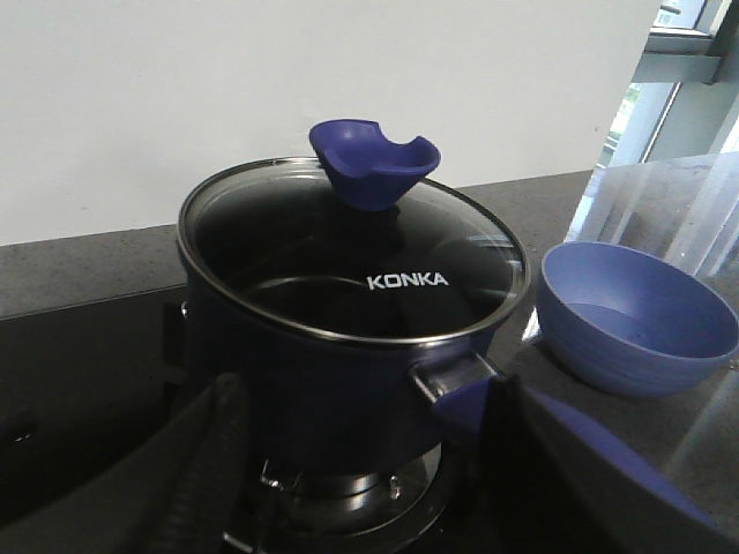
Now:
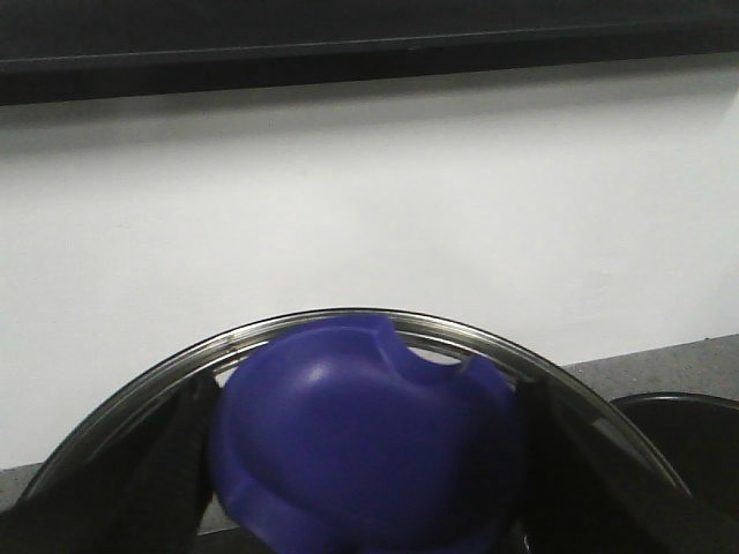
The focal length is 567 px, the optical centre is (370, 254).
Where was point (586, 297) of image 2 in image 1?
[287, 132]
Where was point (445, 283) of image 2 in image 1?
[131, 94]
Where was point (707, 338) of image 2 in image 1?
hidden
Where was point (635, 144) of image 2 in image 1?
out of view
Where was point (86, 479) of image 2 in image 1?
on the gripper
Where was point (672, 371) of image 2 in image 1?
hidden
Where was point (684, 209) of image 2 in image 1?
[372, 50]
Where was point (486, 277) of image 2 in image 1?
[179, 94]
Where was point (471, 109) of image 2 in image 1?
out of view
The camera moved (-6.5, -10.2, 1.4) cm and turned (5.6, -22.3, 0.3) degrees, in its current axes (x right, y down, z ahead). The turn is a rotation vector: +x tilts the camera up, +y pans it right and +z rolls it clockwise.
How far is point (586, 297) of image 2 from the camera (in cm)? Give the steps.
Match in image 1: (287, 132)
Lens distortion: small
Without the rotation = (287, 132) rotated by (-5.6, 22.3, -0.3) degrees = (510, 188)
Shift in y = 188 - 297 = -109 px
Pixels from centre = 188 - 254 = -66 px
Depth = (focal length * move down - pixels from centre * move ahead) / shift = (567 * (-10.2) - (-66) * 1.4) / (-109) = (-5783.4 - (-92.4)) / (-109) = -5691 / (-109) = 52.2 cm
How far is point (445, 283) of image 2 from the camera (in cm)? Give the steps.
Match in image 1: (131, 94)
Lens distortion: small
Without the rotation = (131, 94) rotated by (-5.6, 22.3, -0.3) degrees = (366, 164)
Shift in y = 164 - 283 = -119 px
Pixels from centre = 164 - 254 = -90 px
Depth = (focal length * move down - pixels from centre * move ahead) / shift = (567 * (-10.2) - (-90) * 1.4) / (-119) = (-5783.4 - (-126)) / (-119) = -5657.4 / (-119) = 47.5 cm
